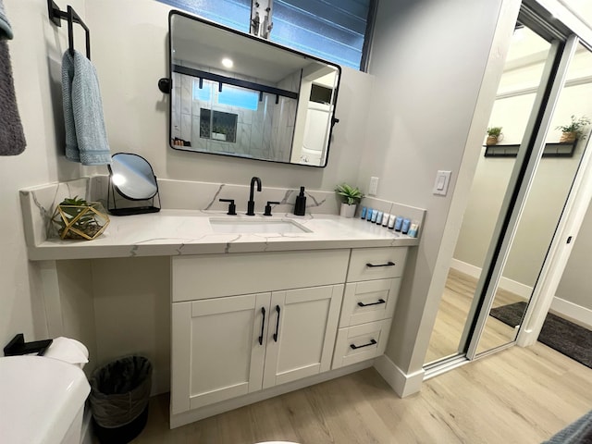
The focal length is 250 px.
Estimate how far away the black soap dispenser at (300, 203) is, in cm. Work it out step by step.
Edge pixels: (302, 186), (299, 216)
True span ≈ 19.6 cm
Span in pixels = √((302 − 299)² + (216 − 186)²) = 30 px
Depth = focal length × true span ÷ span in pixels = 250 × 19.6 ÷ 30 = 163.3 cm
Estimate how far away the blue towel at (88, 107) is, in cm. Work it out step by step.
Edge pixels: (77, 51), (85, 165)
True span ≈ 38.7 cm
Span in pixels = √((85 − 77)² + (165 − 51)²) = 114 px
Depth = focal length × true span ÷ span in pixels = 250 × 38.7 ÷ 114 = 84.9 cm
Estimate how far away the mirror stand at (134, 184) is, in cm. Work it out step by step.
Edge pixels: (134, 153), (134, 215)
True span ≈ 29.8 cm
Span in pixels = 215 − 153 = 62 px
Depth = focal length × true span ÷ span in pixels = 250 × 29.8 ÷ 62 = 120.2 cm
